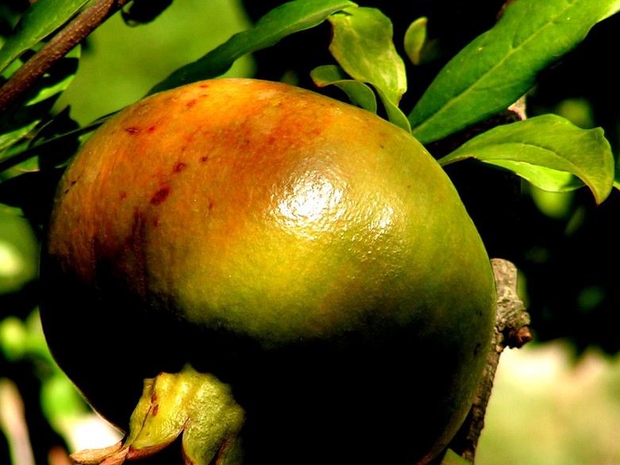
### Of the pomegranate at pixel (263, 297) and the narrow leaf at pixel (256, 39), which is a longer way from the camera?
The narrow leaf

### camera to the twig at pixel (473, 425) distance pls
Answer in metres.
0.307 metres

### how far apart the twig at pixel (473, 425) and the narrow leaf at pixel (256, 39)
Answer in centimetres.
9.3 centimetres

